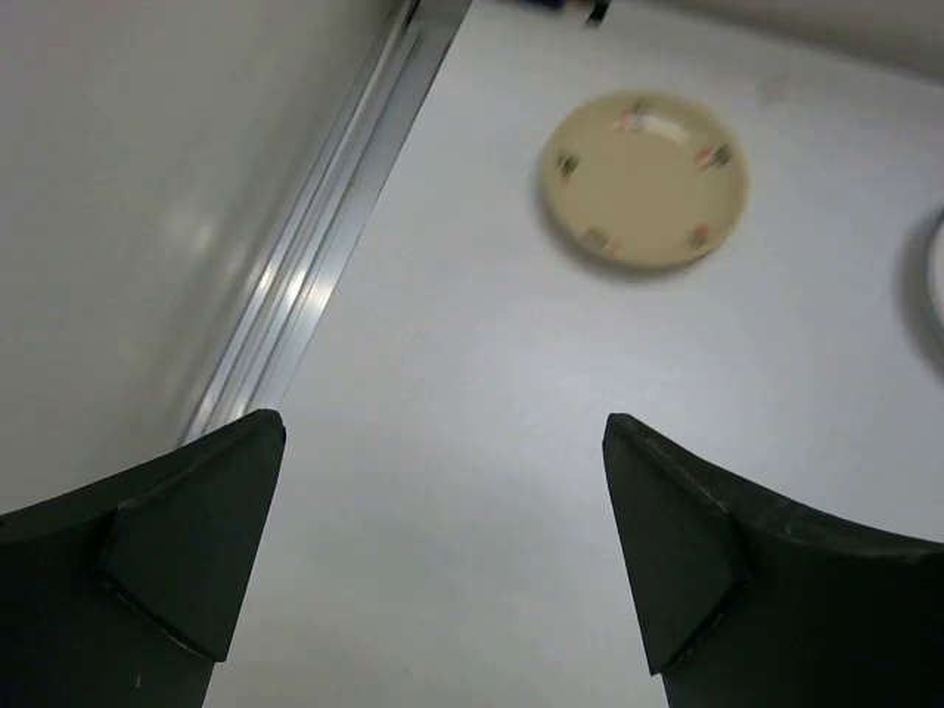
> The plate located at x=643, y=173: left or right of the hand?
Right.
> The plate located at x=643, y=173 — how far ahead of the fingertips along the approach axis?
~0.315 metres.
